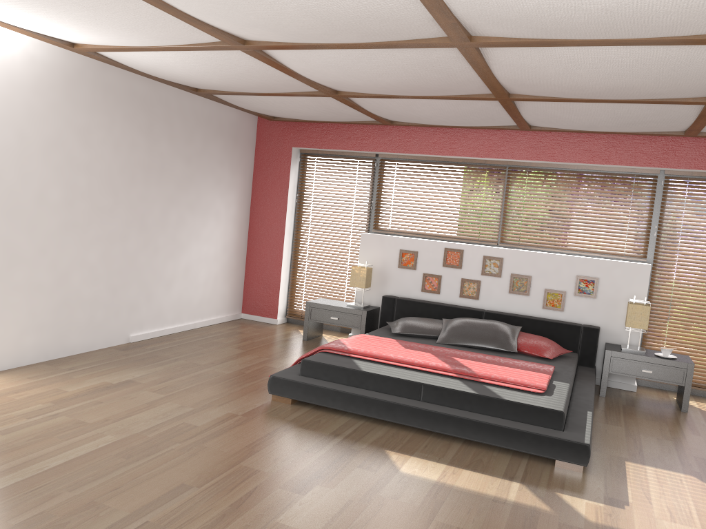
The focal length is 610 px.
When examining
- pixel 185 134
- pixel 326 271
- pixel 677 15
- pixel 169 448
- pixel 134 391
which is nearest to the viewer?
pixel 677 15

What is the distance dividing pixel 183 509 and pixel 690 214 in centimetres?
525

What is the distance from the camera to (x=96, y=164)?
5105 millimetres

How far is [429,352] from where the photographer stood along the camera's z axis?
16.4 feet

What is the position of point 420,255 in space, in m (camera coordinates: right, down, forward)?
(0.72, -0.09, 6.48)

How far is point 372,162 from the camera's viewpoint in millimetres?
6936

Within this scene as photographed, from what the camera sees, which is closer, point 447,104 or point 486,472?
point 486,472

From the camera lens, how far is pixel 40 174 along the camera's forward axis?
4.61 meters

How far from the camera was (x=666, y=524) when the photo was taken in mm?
3085

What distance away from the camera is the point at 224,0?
9.31 feet

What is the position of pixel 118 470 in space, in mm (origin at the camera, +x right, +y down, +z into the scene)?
(-1185, 1042, 3096)

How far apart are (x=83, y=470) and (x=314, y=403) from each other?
1637 millimetres

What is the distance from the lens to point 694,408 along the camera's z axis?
210 inches

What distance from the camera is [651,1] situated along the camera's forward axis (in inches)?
92.0

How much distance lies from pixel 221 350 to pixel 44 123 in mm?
2462

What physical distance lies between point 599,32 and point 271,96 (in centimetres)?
324

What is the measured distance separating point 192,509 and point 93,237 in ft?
10.2

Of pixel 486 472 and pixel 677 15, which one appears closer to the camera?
pixel 677 15

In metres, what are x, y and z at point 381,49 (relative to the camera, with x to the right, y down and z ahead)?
(0.17, -1.25, 3.55)

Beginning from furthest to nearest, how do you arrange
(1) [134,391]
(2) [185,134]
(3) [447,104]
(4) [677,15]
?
(2) [185,134] → (3) [447,104] → (1) [134,391] → (4) [677,15]

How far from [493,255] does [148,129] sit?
11.6 ft

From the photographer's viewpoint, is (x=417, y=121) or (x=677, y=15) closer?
(x=677, y=15)

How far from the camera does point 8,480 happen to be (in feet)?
9.44
